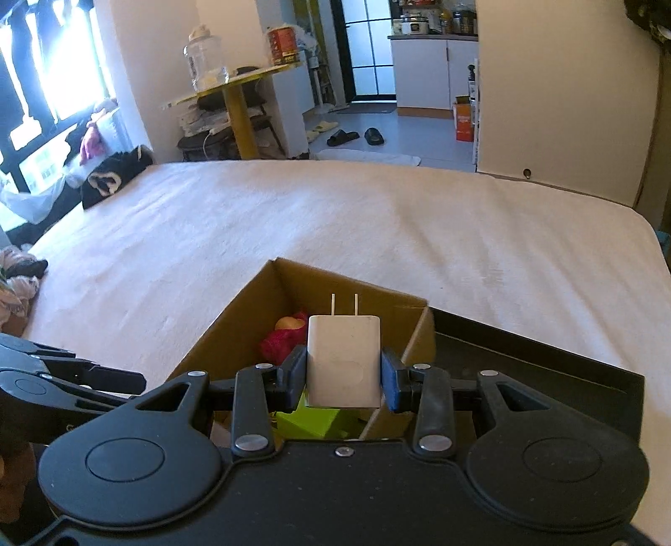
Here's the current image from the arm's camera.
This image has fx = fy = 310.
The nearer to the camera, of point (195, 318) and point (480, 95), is point (195, 318).
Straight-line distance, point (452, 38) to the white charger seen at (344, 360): 2.57 meters.
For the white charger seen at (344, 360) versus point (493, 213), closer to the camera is the white charger seen at (344, 360).
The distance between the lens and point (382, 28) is 2.22 meters.
